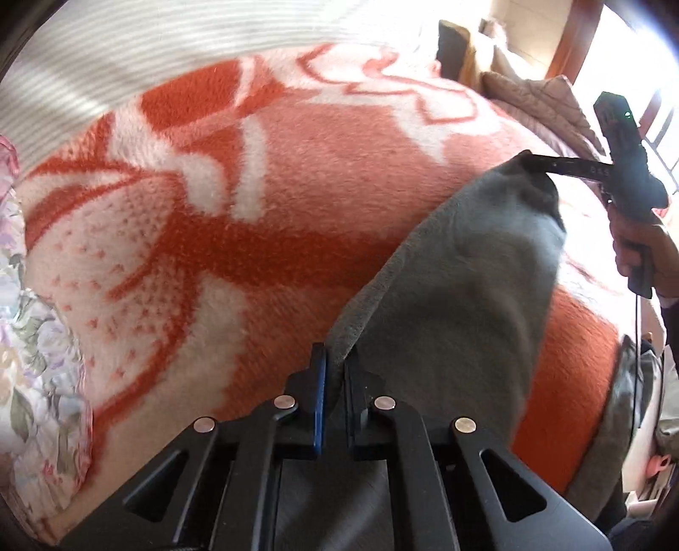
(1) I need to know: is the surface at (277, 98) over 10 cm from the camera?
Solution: yes
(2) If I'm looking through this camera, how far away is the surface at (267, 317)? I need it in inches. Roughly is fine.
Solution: It's about 6 in away.
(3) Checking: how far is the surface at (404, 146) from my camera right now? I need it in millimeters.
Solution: About 227 mm from the camera.
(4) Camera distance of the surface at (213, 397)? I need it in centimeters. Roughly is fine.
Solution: Somewhere near 12 cm.
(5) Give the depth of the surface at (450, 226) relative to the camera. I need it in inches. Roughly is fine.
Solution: 7 in.
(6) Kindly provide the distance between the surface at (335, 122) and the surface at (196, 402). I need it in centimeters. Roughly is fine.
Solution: Approximately 27 cm.
